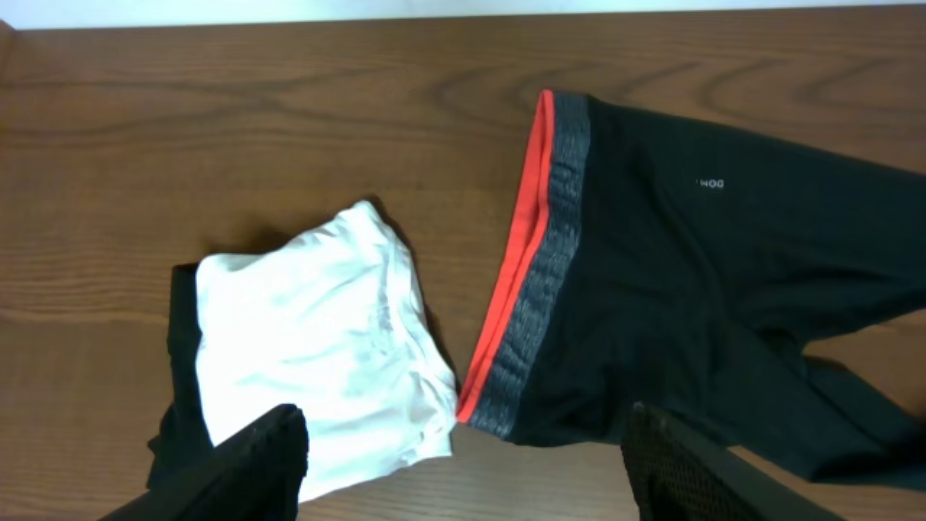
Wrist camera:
Input: how much do we shift the wrist sideways to center the fingers on the white cloth garment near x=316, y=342
In mm, please.
Output: 126 left
Input: What advance is still needed to bring the fingertips level with the white cloth garment? In mm, please. Just the number.
Output: 252
